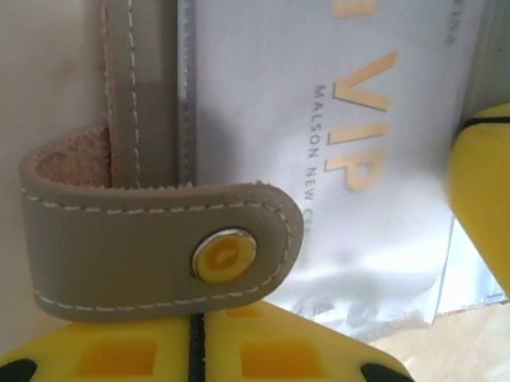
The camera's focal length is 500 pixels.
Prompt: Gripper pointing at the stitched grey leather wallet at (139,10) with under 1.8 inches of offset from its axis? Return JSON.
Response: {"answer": false}

